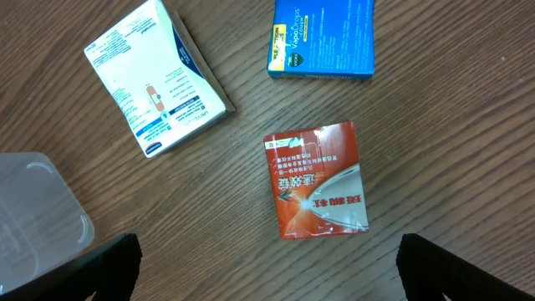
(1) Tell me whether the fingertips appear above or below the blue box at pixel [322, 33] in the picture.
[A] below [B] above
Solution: A
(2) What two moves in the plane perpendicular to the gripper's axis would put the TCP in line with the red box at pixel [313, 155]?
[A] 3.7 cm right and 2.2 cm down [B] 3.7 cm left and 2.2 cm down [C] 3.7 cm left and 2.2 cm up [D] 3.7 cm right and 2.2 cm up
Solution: A
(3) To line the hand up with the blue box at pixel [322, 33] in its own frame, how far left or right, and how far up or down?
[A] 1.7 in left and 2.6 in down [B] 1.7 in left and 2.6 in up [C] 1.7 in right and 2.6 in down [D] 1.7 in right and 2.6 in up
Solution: D
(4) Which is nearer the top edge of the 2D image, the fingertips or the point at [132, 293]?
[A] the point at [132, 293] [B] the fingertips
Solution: B
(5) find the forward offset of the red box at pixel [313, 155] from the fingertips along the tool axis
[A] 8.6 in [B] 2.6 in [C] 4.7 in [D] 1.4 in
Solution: C
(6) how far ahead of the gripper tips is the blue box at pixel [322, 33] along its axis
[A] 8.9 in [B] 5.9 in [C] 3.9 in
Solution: B
